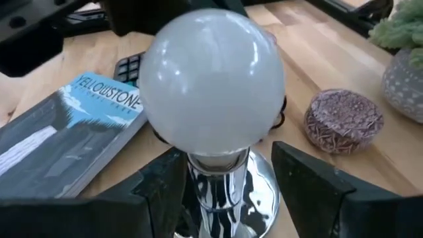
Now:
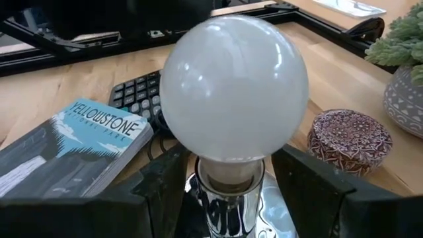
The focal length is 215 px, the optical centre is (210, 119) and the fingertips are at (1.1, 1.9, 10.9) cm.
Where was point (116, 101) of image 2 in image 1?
[121, 75]
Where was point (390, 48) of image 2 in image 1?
[393, 30]
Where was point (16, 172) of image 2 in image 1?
[29, 141]
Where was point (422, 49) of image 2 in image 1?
[422, 32]
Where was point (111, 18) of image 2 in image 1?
out of view
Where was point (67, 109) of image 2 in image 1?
[73, 82]
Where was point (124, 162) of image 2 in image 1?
[131, 134]
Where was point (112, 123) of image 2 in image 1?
[118, 96]
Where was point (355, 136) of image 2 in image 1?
[349, 115]
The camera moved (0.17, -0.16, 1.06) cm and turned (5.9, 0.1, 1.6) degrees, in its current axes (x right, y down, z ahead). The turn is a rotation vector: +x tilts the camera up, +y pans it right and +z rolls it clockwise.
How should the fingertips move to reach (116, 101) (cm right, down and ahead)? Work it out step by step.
Match in image 1: (121, 75)
Lens distortion: small
Corrected for the turn = (121, 75) rotated by (-5.9, -0.1, -1.6) degrees = (121, 100)
Disparity in x = 121 - 116 = 5 px, too small to triangulate
Depth by eye ≈ 28.4 cm
Right of the camera = (x - centre x) × depth / focal length = (116 - 210) × 28.4 / 215 = -12.4 cm
Down from the camera = (y - centre y) × depth / focal length = (101 - 119) × 28.4 / 215 = -2.4 cm
From the fingertips = (right, down, depth) - fingertips = (-12.4, -2.4, 28.4) - (1.1, 1.9, 10.9) = (-13.5, -4.3, 17.5) cm
If I closed now, would that point be between the fingertips? no
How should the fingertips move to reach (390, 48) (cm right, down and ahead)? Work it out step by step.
Match in image 1: (393, 30)
Lens distortion: small
Corrected for the turn = (393, 30) rotated by (-5.9, -0.1, -1.6) degrees = (383, 50)
Disparity in x = 383 - 390 = -7 px, too small to triangulate
Depth by eye ≈ 19.7 cm
Right of the camera ≈ 16.8 cm
Down from the camera ≈ -6.6 cm
From the fingertips = (right, down, depth) - fingertips = (16.8, -6.6, 19.7) - (1.1, 1.9, 10.9) = (15.7, -8.5, 8.8) cm
If I closed now, would that point be between the fingertips? no
